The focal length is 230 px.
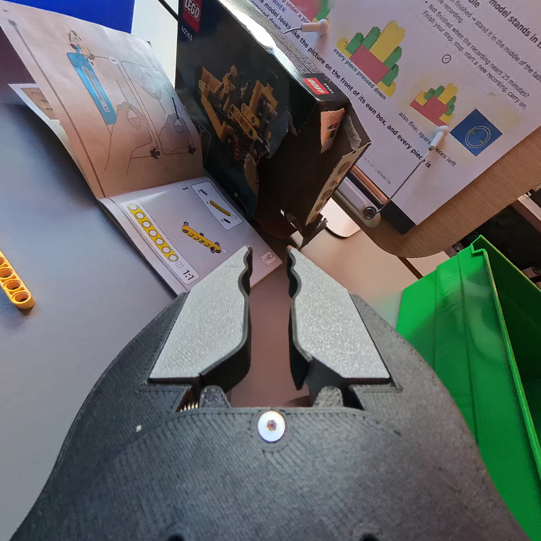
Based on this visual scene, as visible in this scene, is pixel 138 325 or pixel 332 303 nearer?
pixel 332 303

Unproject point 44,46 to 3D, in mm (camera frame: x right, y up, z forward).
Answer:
(-142, 141, 143)

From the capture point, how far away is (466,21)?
0.18 m

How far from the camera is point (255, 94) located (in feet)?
0.54

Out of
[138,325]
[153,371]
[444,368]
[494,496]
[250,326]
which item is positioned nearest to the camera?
[494,496]

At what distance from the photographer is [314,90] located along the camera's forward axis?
0.14 metres

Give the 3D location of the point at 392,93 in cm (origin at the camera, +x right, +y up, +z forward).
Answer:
(11.1, 16.1, 20.7)

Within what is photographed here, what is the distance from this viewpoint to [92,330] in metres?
0.13

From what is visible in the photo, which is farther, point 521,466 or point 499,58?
point 499,58

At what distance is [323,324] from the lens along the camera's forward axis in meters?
0.08

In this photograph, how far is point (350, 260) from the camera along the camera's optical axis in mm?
287

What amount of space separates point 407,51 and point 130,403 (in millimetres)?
306

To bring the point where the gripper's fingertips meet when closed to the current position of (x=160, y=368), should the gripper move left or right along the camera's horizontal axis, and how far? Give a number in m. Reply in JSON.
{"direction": "left", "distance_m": 0.031}

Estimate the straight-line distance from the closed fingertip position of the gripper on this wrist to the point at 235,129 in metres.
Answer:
0.12

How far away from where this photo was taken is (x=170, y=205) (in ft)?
0.63

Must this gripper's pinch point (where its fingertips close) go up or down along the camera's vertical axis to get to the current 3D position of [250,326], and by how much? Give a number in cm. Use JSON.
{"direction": "down", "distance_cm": 3.5}

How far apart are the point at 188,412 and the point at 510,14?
33.3 centimetres

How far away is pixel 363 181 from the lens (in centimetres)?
22.3

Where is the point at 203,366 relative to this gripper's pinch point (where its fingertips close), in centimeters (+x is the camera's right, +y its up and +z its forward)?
(-1.9, -4.2, -8.7)

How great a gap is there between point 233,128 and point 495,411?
0.845 ft

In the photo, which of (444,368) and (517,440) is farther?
(444,368)

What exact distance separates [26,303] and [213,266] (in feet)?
0.35

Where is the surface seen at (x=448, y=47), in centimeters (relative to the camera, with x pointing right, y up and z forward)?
(14.9, 18.6, 19.0)

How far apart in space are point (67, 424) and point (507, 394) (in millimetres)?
221

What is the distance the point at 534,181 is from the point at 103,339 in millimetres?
344

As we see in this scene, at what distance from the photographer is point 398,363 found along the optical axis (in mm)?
68

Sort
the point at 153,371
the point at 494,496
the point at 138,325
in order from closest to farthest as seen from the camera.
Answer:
1. the point at 494,496
2. the point at 153,371
3. the point at 138,325
